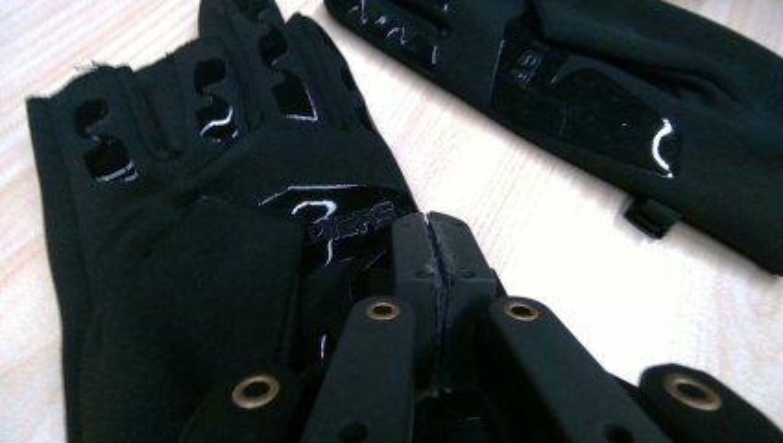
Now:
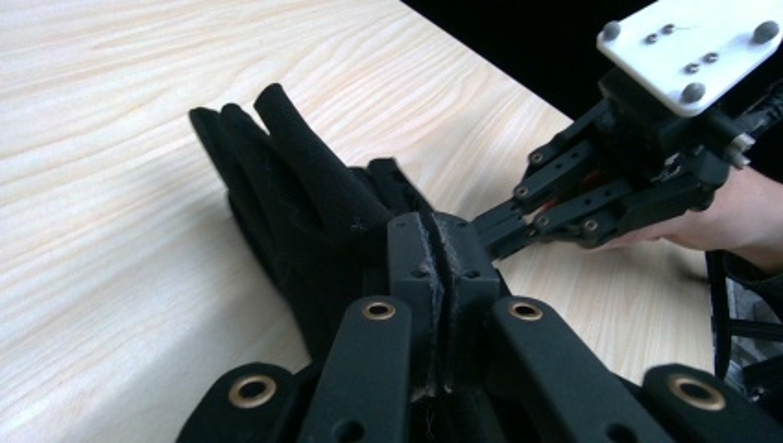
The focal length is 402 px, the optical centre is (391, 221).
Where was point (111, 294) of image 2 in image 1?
[9, 208]
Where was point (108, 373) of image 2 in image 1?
[11, 305]
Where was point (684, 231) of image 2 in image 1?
out of view
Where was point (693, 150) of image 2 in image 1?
out of view
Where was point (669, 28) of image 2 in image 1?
out of view
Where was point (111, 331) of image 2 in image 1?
[12, 253]
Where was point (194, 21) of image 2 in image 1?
out of view
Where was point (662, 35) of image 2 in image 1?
out of view
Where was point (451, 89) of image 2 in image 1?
out of view
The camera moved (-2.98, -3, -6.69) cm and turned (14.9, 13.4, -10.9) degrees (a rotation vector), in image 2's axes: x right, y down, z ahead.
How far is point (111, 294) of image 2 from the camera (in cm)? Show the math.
Same point in image 1: (9, 208)
Lens distortion: small
Corrected for the turn = (9, 208) rotated by (-14.9, -13.4, 10.9) degrees = (-224, 219)
Parallax in x = -224 - 111 = -335 px
Pixels from centre = -224 - 391 = -615 px
Depth = (focal length * move right - pixels from centre * move ahead) / parallax = (402 * (-2.98) - (-615) * (-6.69)) / (-335) = (-1197.96 - 4114.35) / (-335) = -5312.31 / (-335) = 15.9 cm
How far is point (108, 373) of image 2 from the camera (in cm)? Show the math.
Same point in image 1: (11, 305)
Lens distortion: small
Corrected for the turn = (11, 305) rotated by (-14.9, -13.4, 10.9) degrees = (-301, 353)
Parallax in x = -301 - 108 = -409 px
Pixels from centre = -301 - 391 = -692 px
Depth = (focal length * move right - pixels from centre * move ahead) / parallax = (402 * (-2.98) - (-692) * (-6.69)) / (-409) = (-1197.96 - 4629.48) / (-409) = -5827.44 / (-409) = 14.2 cm
